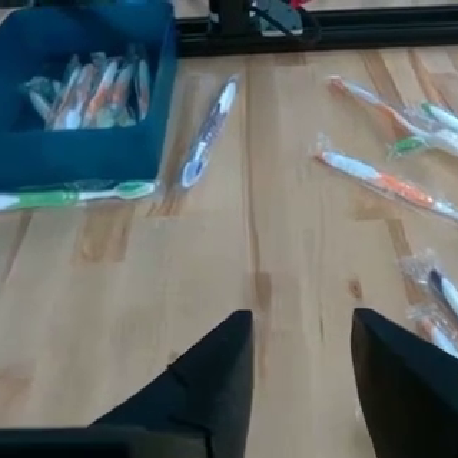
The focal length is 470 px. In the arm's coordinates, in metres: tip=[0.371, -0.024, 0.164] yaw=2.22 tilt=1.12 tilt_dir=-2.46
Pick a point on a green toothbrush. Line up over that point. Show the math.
Green toothbrush: pixel (49, 196)
Going straight down, the gripper lands: below the picture
Error right in the picture ≈ -0.211 m
Error up in the picture ≈ 0.248 m
Picture right, in the arm's axes = (cos(yaw), sin(yaw)) = (cos(2.22), sin(2.22)) = (-0.605, 0.797)
Picture up, in the arm's axes = (-sin(yaw), cos(yaw)) = (-0.797, -0.605)
Move = error right * picture right + error up * picture up = -0.211 * (-0.605, 0.797) + 0.248 * (-0.797, -0.605) = (-0.070, -0.318) m
Target = tip + move = (0.371, -0.024) + (-0.070, -0.318) = (0.301, -0.342) m
Length of the move = sqrt((-0.070)^2 + (-0.318)^2) = 0.326 m
Lined up before the move (within 0.02 m)? 0.326 >= 0.02, so no
